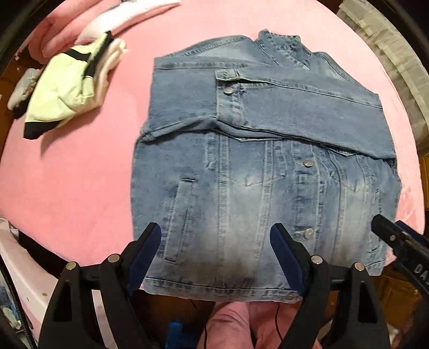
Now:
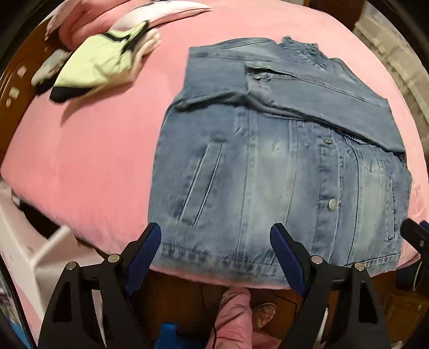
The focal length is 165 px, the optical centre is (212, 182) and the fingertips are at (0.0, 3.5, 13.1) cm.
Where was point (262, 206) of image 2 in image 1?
[237, 242]
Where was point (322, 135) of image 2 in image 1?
[302, 155]
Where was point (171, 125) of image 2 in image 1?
[141, 162]
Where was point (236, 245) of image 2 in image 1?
[216, 276]
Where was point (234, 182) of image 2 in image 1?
[207, 222]
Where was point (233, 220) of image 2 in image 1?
[210, 255]
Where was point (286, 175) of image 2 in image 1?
[260, 211]
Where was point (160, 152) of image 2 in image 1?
[134, 195]
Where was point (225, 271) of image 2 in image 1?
[209, 295]
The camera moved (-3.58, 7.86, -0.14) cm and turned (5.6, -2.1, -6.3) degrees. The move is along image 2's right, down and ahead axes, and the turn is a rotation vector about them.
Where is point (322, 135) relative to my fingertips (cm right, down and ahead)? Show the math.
Match in image 1: (302, 155)
Lens distortion: too large to triangulate
Depth ≈ 22.6 cm
Right of the camera ≈ 18.7 cm
Down from the camera ≈ -8.0 cm
Offset = (right, down, depth) − fingertips = (18.7, -8.0, 22.6) − (0.0, 3.5, 13.1) = (18.7, -11.5, 9.5) cm
Would closing now pinch that exact spot? no
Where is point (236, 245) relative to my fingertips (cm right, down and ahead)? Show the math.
Match in image 1: (216, 276)
Lens distortion: too large to triangulate
Depth ≈ 20.2 cm
Right of the camera ≈ 3.2 cm
Down from the camera ≈ 8.1 cm
Offset = (right, down, depth) − fingertips = (3.2, 8.1, 20.2) − (0.0, 3.5, 13.1) = (3.2, 4.6, 7.1) cm
Would closing now pinch that exact spot? no
